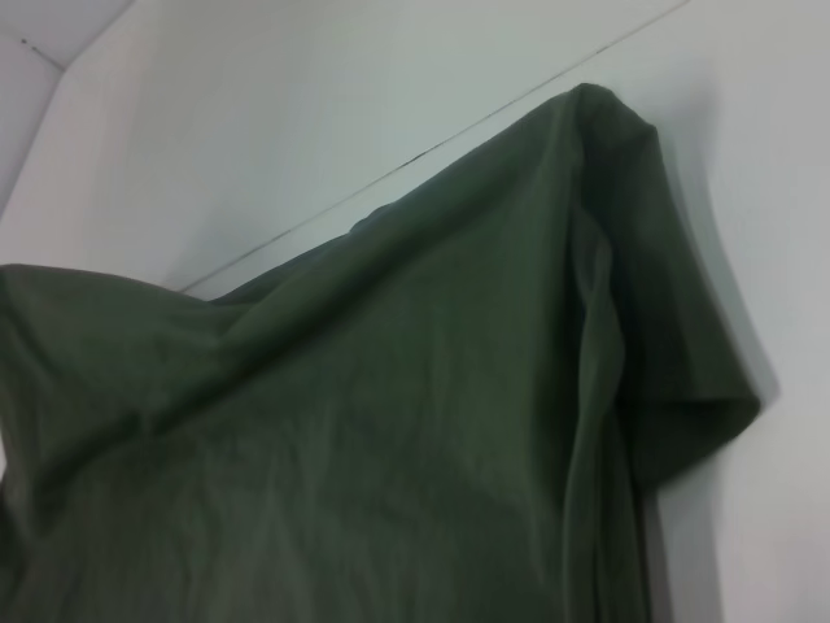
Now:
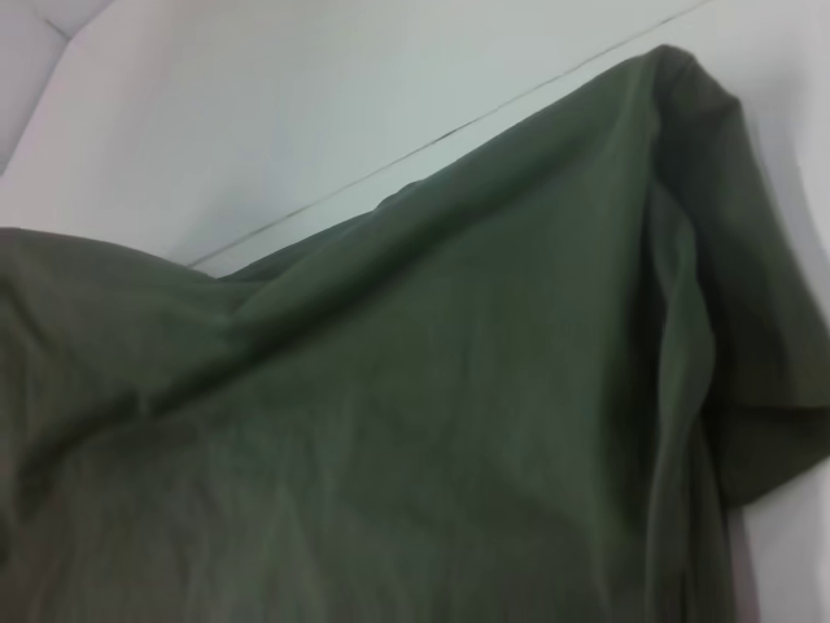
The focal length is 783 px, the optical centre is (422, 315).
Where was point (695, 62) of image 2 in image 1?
[613, 98]
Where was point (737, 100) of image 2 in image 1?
[653, 128]
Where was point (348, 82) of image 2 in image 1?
[323, 111]
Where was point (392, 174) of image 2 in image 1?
[363, 199]
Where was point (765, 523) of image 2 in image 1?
[673, 504]
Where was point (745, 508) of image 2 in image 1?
[658, 491]
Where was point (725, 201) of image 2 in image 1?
[643, 221]
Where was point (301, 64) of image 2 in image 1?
[280, 94]
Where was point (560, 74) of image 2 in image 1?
[509, 102]
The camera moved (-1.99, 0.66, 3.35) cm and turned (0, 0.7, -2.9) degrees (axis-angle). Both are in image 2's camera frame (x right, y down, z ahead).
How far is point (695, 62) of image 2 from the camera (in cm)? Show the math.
In image 1: (613, 98)
Lens distortion: small
With the camera's turn undone = (613, 98) rotated by (0, -0.7, 2.9) degrees = (614, 108)
Shift in x = 614 - 695 = -81 px
Pixels from centre = 614 - 422 = 192 px
Depth = (focal length · move right - pixels from centre · move ahead) / shift = (783 · (-1.99) - 192 · 3.35) / (-81) = (-1558.17 - 643.2) / (-81) = -2201.37 / (-81) = 27.2 cm
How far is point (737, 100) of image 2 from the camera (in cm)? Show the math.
In image 1: (653, 128)
Lens distortion: small
With the camera's turn undone = (653, 128) rotated by (0, -0.7, 2.9) degrees = (652, 140)
Shift in x = 652 - 737 = -85 px
Pixels from centre = 652 - 422 = 230 px
Depth = (focal length · move right - pixels from centre · move ahead) / shift = (783 · (-1.99) - 230 · 3.35) / (-85) = (-1558.17 - 770.5) / (-85) = -2328.67 / (-85) = 27.4 cm
